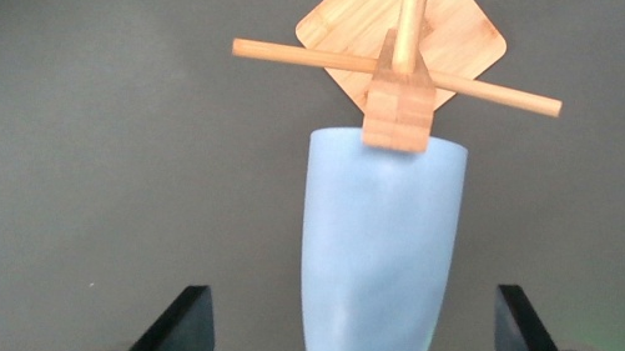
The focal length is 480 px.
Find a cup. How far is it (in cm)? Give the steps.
Pixel: (379, 207)
Endpoints: (302, 249), (448, 267)
Apparent span = sqrt((448 - 302)^2 + (267 - 249)^2) = 147 px
Physical span ≈ 6.8 cm
Depth = focal length * physical span / apparent span = 480 * 6.8 / 147 = 22.2 cm
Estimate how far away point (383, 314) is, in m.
0.207
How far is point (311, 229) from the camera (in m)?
0.224
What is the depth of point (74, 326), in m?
0.612
